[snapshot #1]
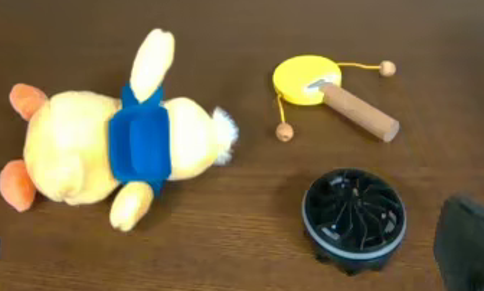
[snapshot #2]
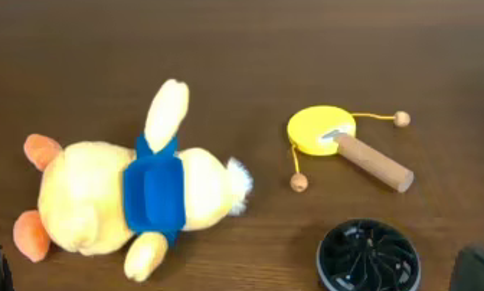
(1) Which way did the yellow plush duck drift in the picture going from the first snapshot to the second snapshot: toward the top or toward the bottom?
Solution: toward the bottom
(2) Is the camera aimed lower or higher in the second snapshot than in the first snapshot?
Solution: higher
